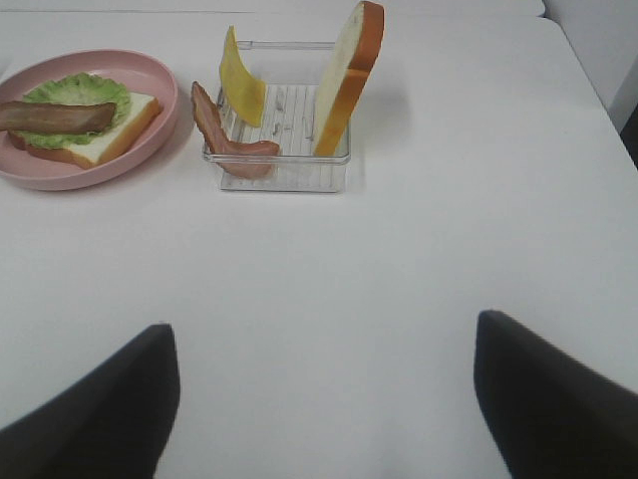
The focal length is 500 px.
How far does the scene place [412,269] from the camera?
418mm

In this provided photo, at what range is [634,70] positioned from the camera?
1.636 ft

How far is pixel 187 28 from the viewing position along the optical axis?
25.82 inches

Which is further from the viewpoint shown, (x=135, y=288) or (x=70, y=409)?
(x=135, y=288)

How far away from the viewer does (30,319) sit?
0.396m

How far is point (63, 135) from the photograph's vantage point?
48.9 centimetres

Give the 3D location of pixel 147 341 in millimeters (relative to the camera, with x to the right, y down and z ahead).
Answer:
(-35, 21, 105)

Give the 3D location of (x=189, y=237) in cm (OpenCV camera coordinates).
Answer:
(-11.5, -0.2, 44.4)

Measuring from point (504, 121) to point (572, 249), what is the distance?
0.562 ft

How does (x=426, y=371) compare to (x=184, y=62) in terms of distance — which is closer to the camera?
(x=426, y=371)

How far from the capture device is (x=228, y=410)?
35.0 cm

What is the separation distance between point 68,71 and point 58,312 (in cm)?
31.4

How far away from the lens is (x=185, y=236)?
1.457 feet

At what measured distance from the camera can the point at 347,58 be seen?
435 millimetres

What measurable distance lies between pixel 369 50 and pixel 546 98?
0.251 m

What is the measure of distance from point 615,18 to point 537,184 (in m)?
0.213

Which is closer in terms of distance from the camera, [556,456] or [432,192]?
[556,456]

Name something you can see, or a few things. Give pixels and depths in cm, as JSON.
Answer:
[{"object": "tray", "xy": [280, 175], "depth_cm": 46.2}]
